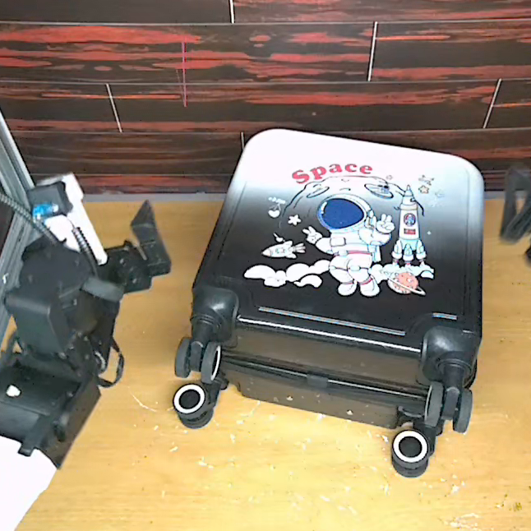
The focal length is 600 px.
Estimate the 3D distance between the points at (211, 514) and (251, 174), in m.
0.501
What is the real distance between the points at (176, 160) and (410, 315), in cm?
61.2
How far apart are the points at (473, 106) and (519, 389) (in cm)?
49.6
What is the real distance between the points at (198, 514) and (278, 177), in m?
0.505
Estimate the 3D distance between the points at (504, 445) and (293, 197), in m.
0.488
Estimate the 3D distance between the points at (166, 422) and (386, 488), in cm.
34.3
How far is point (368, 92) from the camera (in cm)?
105.2
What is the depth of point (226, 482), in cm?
86.8
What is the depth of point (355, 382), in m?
0.811
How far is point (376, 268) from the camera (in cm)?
82.5
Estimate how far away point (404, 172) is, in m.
0.943
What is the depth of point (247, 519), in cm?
84.1
